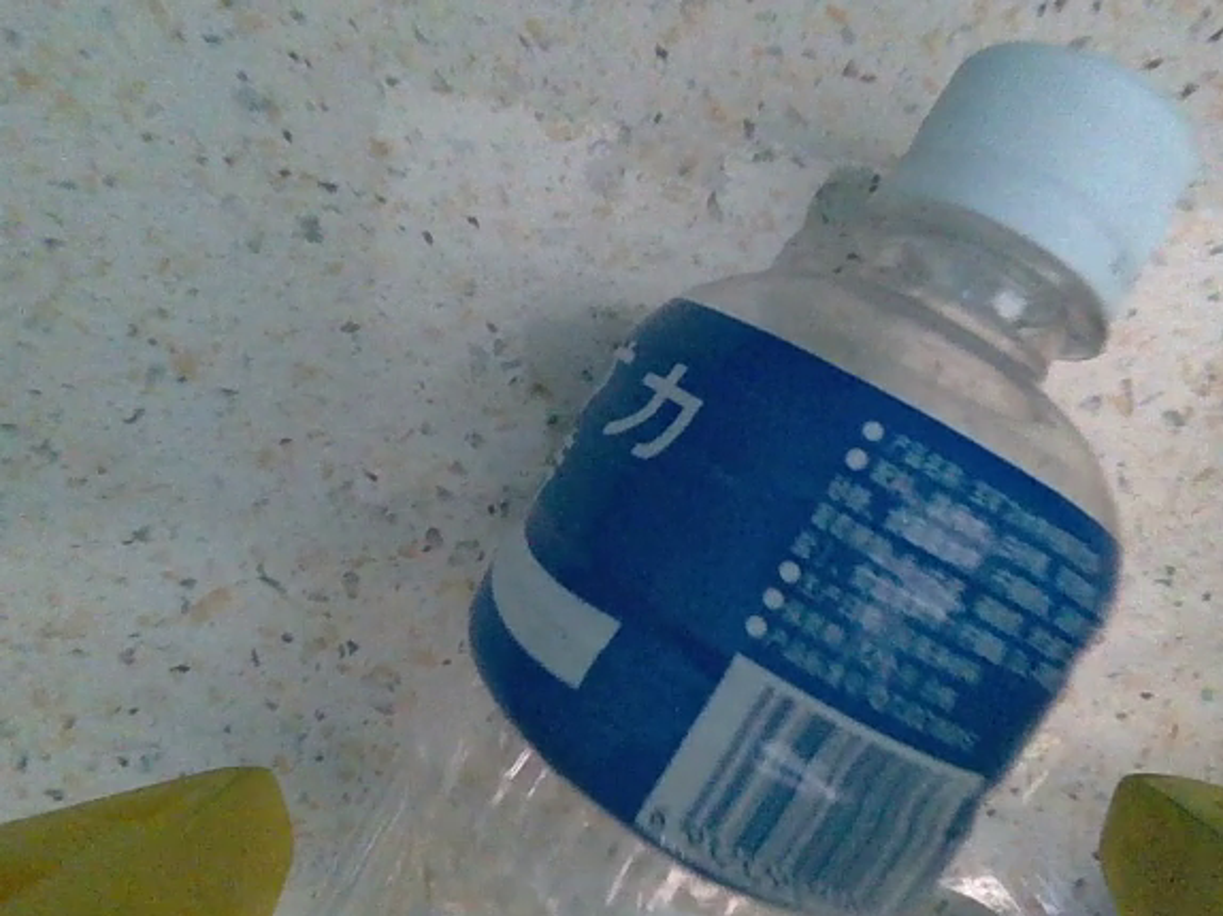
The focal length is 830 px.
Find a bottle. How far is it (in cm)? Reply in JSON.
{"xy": [806, 576], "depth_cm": 7.1}
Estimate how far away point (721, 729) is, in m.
0.073
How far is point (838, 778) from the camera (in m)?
0.074
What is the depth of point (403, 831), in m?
0.139
